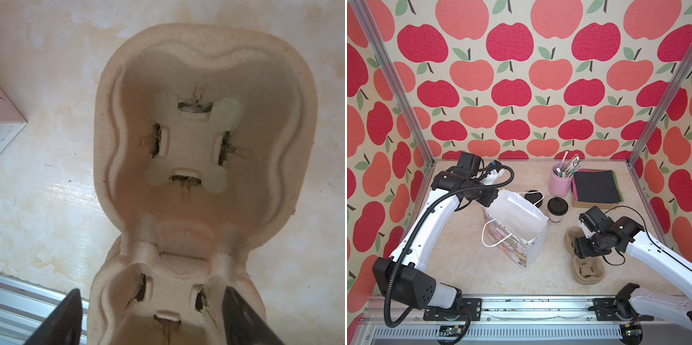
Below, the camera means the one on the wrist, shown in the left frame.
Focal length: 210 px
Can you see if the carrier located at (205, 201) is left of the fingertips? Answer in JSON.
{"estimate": false}

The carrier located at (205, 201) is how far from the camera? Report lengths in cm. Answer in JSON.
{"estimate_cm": 13.5}

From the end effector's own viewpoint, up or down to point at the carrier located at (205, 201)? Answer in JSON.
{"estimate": "up"}

